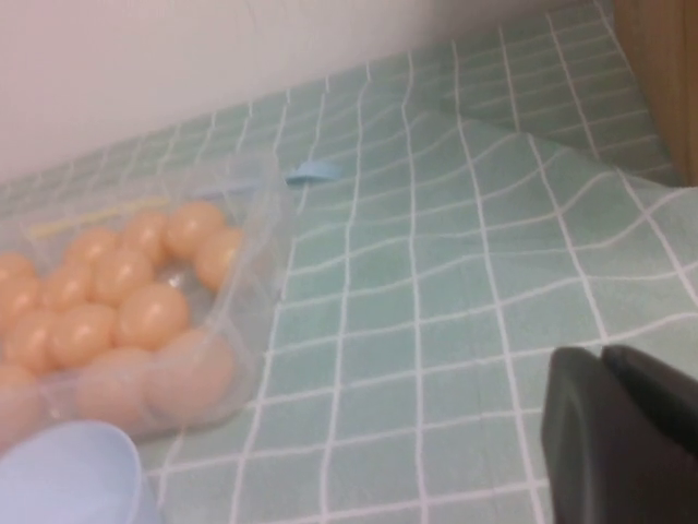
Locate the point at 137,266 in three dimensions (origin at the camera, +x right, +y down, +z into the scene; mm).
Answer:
(-140, -2, 460)

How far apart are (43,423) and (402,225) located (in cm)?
25.5

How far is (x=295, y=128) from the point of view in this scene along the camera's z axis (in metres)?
0.642

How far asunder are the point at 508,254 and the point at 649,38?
6.38 inches

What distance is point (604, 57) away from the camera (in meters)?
0.546

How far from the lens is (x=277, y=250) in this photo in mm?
443

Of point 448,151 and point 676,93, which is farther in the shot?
point 448,151

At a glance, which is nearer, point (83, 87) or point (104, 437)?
point (104, 437)

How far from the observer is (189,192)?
530 mm

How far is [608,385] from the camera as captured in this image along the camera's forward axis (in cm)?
9.6

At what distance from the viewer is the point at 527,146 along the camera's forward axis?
0.453m

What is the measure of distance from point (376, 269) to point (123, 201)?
0.236m

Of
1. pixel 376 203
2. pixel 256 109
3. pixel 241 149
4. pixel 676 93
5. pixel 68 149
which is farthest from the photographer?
pixel 68 149

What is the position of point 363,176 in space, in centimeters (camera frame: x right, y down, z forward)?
(1.9, -7.4, 52.0)

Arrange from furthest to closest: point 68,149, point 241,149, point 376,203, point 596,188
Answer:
1. point 68,149
2. point 241,149
3. point 376,203
4. point 596,188

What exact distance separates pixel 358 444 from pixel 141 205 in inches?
11.97

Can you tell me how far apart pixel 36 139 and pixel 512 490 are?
0.711m

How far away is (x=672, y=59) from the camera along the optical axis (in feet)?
1.141

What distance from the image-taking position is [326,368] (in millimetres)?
373

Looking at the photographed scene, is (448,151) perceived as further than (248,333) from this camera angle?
Yes

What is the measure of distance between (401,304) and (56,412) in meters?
0.207

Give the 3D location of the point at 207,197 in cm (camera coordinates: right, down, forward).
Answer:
(-10.7, -5.9, 53.3)

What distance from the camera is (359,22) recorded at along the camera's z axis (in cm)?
68.1
